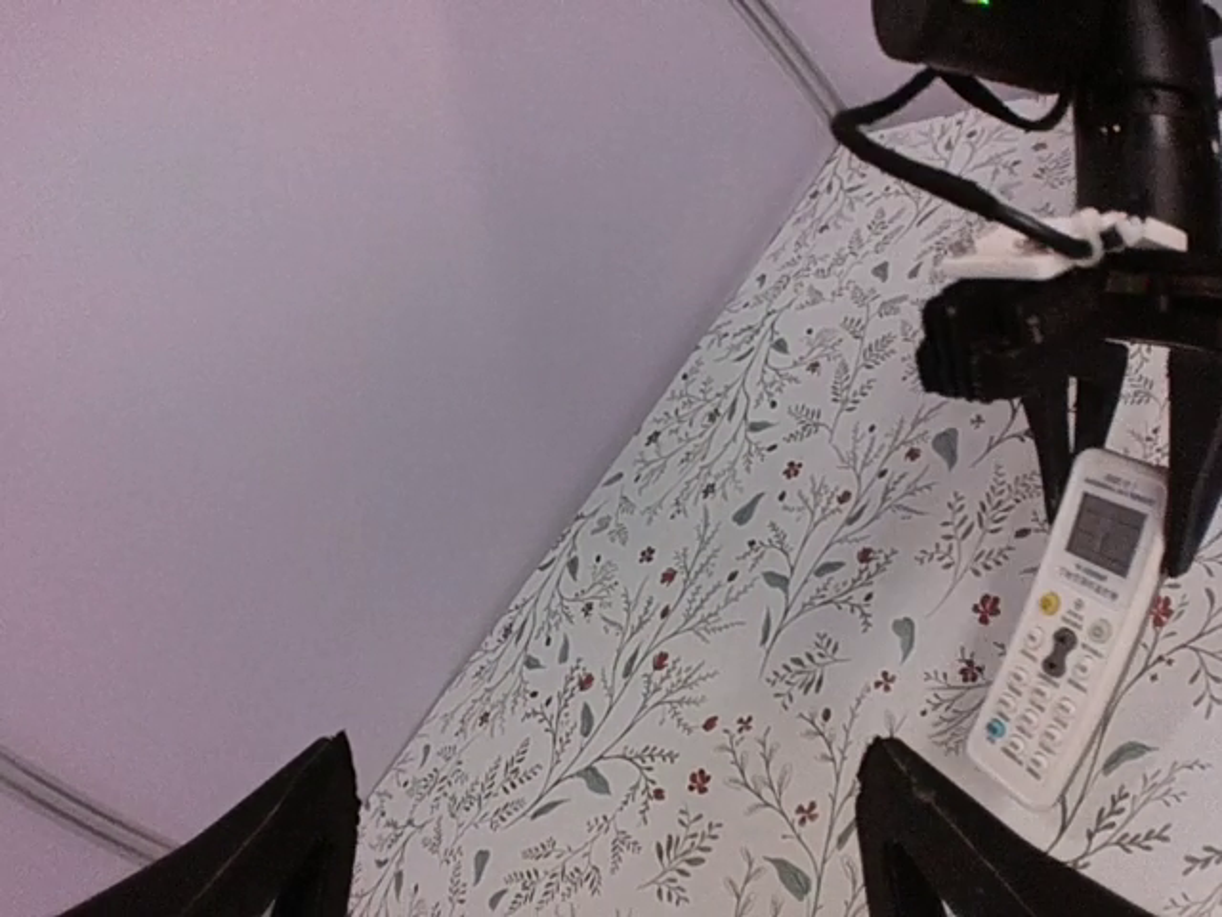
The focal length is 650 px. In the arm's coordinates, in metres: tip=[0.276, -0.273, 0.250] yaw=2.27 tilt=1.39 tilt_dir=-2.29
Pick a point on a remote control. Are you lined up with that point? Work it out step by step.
Remote control: at (1100, 568)
Where the gripper would land if lowered straight down: (973, 895)
Offset right in the image ≈ 0.099 m
Offset up in the image ≈ 0.073 m
Image right, in the arm's axes = (cos(yaw), sin(yaw)) = (cos(2.27), sin(2.27)) = (-0.644, 0.765)
Image up, in the arm's axes = (-sin(yaw), cos(yaw)) = (-0.765, -0.644)
Move = offset right × image right + offset up × image up = 0.099 × (-0.644, 0.765) + 0.073 × (-0.765, -0.644) = (-0.120, 0.029) m
Target = tip + move = (0.276, -0.273) + (-0.120, 0.029) = (0.156, -0.244) m
Length of the move = √((-0.120)² + 0.029²) = 0.123 m
Lined up (within 0.02 m)? 0.123 ≥ 0.02, so no
